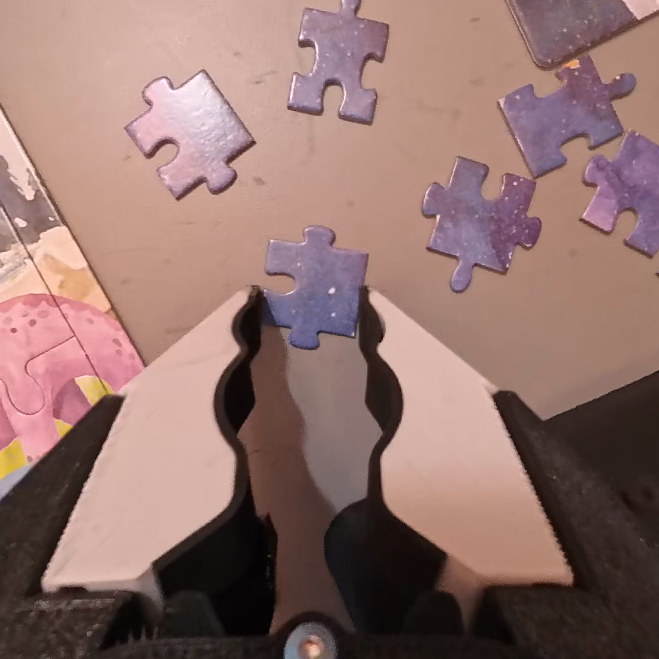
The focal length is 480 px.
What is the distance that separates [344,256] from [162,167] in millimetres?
64

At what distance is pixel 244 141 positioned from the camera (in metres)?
0.153

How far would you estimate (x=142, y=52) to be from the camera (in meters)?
0.152

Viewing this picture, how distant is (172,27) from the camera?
5.98 inches

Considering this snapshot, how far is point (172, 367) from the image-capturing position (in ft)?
0.326

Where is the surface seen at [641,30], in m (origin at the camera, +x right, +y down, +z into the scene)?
(0.099, -0.095, 0.158)

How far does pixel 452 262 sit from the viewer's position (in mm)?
158

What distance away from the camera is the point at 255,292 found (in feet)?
0.450

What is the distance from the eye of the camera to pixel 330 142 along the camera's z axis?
155 millimetres

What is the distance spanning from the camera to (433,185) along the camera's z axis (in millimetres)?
155

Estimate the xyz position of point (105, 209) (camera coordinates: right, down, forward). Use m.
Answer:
(-0.072, -0.039, 0.153)

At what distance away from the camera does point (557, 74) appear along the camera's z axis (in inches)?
6.19

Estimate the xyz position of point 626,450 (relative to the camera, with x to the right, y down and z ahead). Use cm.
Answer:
(8.8, 3.6, 14.4)

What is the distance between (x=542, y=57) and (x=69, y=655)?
186 millimetres
